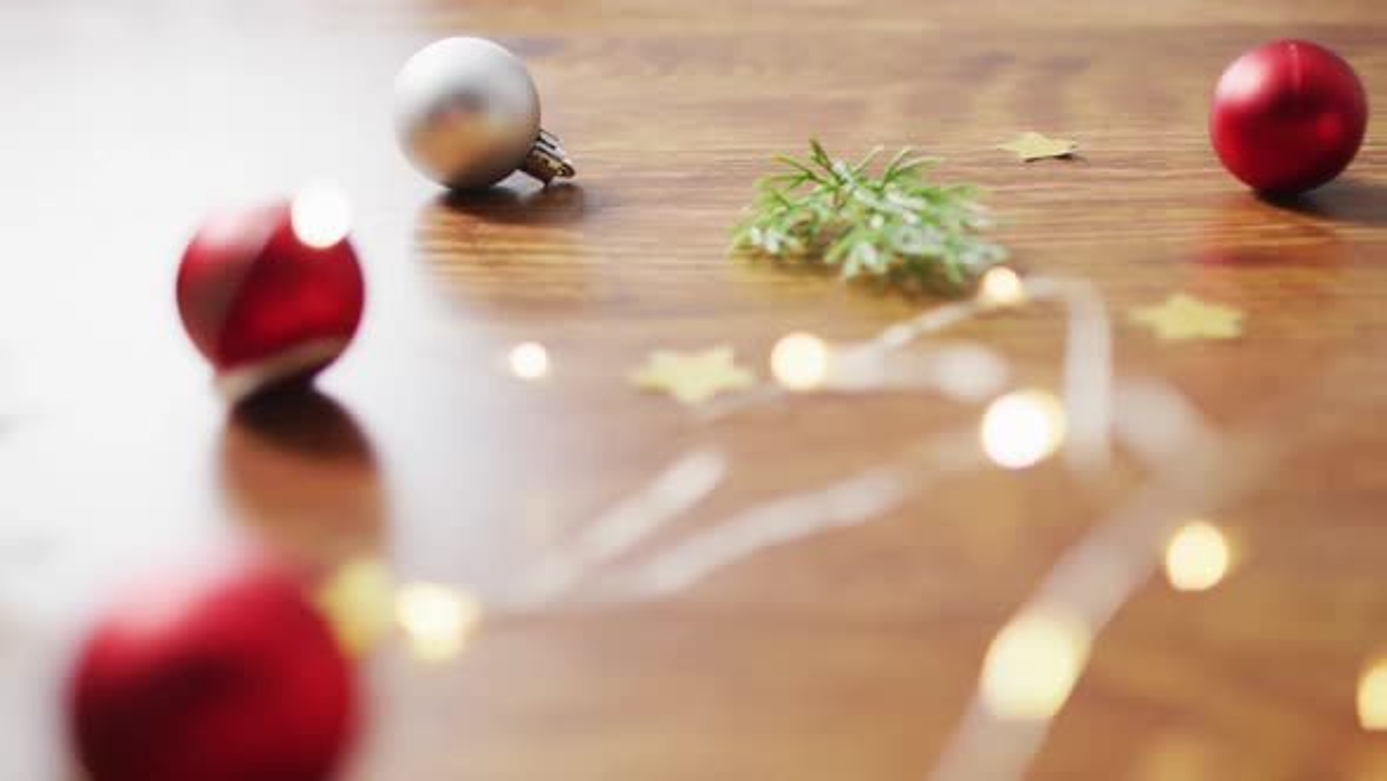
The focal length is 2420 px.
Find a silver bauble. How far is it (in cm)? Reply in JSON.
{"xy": [473, 116], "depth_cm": 47.8}
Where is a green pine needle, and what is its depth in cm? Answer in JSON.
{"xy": [870, 222], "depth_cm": 46.3}
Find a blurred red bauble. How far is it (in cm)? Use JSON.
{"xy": [273, 292], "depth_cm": 40.1}
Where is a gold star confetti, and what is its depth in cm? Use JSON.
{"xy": [692, 375], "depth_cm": 41.6}
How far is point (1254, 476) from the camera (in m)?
0.388
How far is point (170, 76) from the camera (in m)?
0.561
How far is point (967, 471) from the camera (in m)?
0.389
